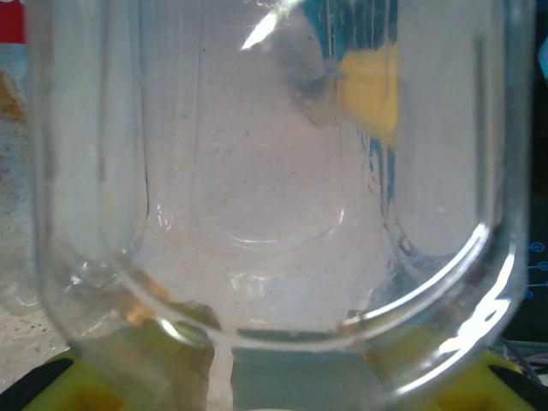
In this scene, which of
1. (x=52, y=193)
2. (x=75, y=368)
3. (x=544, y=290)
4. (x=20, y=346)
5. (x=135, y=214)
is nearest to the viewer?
(x=75, y=368)

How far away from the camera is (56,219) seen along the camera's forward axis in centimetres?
19.6

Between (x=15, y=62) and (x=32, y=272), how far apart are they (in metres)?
0.126

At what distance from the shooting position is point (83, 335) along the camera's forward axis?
0.188 meters

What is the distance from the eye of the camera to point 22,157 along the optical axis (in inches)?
7.44

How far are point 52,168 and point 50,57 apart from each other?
73mm

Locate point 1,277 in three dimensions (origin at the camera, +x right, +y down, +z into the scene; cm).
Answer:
(-14.2, 3.8, 17.1)

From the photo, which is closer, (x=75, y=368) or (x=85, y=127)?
(x=75, y=368)

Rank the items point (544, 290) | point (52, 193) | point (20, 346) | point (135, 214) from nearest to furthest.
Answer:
point (20, 346) → point (52, 193) → point (135, 214) → point (544, 290)

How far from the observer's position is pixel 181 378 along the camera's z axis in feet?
0.190

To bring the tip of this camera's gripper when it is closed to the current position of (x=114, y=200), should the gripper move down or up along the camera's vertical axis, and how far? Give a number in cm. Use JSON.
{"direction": "up", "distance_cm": 3.7}

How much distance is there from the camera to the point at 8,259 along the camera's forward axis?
175 mm

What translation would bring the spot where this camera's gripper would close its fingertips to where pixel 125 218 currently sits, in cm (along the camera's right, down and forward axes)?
(-10.2, -2.5, 13.2)

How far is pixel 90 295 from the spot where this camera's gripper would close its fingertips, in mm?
153

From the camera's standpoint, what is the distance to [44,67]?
208 mm

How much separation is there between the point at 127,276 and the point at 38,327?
2.08 inches

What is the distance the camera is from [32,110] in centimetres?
19.9

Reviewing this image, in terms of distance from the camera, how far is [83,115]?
0.218 meters

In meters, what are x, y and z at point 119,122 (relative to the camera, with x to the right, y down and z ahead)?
(-0.108, -0.058, 0.232)

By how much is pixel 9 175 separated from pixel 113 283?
0.084m

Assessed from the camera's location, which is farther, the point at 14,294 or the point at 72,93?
the point at 72,93

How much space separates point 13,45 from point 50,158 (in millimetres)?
70

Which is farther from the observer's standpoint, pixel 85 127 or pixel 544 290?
pixel 544 290

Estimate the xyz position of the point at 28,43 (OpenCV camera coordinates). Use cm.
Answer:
(-15.2, -10.0, 20.4)

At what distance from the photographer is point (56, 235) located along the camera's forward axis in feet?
0.634

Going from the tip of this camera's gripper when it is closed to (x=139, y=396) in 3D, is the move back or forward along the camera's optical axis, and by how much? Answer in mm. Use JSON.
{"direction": "back", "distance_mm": 35}
